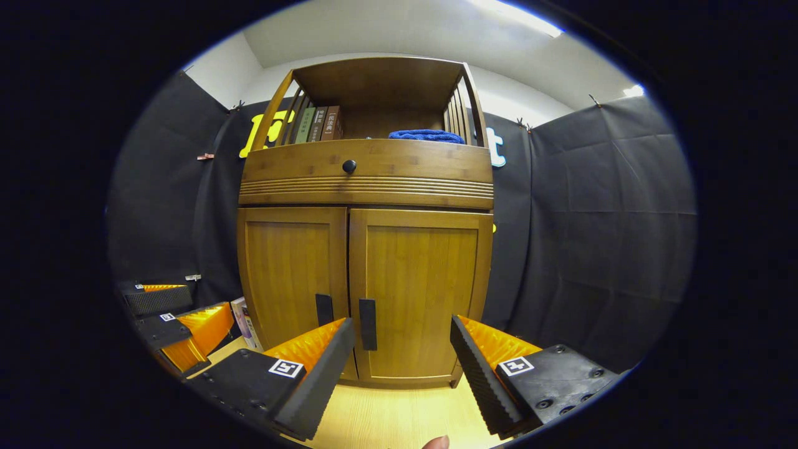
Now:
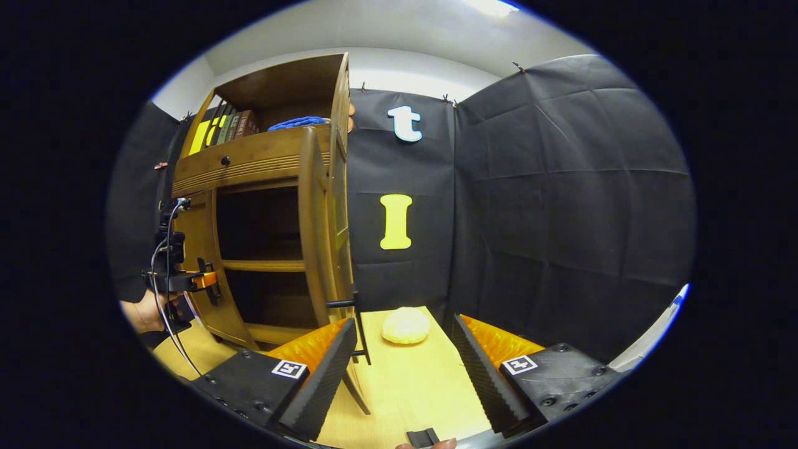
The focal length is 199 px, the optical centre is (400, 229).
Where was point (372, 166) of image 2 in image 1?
hidden
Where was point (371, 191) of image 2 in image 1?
hidden
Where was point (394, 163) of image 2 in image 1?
hidden
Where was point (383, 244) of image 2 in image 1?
hidden
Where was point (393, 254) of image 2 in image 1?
hidden
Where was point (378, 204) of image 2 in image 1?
hidden
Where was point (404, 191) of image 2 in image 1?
hidden
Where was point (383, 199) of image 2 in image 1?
hidden
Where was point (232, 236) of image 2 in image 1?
hidden
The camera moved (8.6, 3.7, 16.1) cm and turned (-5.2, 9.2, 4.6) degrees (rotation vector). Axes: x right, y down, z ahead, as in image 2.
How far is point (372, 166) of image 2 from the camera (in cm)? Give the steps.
Same point in image 1: hidden, so can't triangulate
Depth ≈ 97.1 cm
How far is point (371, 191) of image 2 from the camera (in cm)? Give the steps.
Same point in image 1: hidden, so can't triangulate
Depth ≈ 97.8 cm
